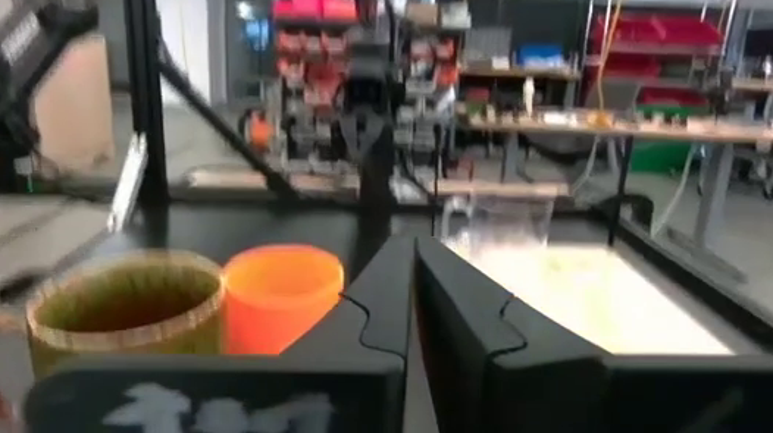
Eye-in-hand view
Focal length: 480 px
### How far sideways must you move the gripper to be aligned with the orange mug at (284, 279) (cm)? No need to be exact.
About 7 cm to the left, I think.

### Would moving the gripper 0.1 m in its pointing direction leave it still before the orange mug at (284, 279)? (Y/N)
Y.

